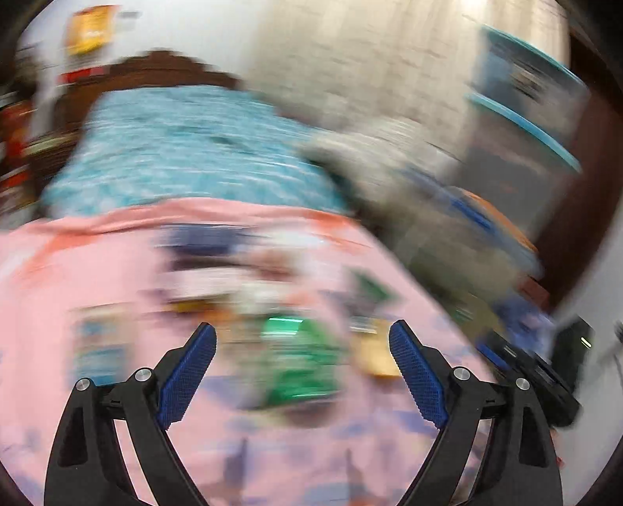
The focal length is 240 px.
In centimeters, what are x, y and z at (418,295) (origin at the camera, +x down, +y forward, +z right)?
(8.2, 44.3, 21.3)

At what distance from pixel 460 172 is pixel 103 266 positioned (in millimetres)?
824

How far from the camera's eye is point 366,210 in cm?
76.5

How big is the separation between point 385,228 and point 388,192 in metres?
0.122

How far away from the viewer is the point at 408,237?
2.165 ft

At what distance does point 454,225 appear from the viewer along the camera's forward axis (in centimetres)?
54.7

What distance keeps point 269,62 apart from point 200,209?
1999mm

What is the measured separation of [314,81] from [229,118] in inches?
25.56

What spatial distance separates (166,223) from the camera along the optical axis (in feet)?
1.265

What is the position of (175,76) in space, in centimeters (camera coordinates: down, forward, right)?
(-146.2, 134.0, -109.5)

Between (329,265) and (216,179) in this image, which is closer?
(329,265)

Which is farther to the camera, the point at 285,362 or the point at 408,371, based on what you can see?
the point at 285,362

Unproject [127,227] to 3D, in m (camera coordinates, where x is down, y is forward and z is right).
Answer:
(-0.050, 0.347, -0.334)

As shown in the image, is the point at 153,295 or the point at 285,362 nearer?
the point at 285,362

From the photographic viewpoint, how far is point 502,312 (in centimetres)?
65.8

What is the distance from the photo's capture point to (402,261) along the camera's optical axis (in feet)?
2.285

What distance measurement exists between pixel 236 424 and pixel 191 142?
1.036m

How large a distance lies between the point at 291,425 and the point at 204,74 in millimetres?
2360

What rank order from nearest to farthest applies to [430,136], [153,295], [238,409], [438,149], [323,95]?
[238,409] < [153,295] < [438,149] < [430,136] < [323,95]

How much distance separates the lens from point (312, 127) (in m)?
1.550

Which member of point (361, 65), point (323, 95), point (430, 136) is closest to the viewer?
point (430, 136)

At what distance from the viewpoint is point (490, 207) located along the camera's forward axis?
45.3 cm

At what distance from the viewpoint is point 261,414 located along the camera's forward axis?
19.7cm
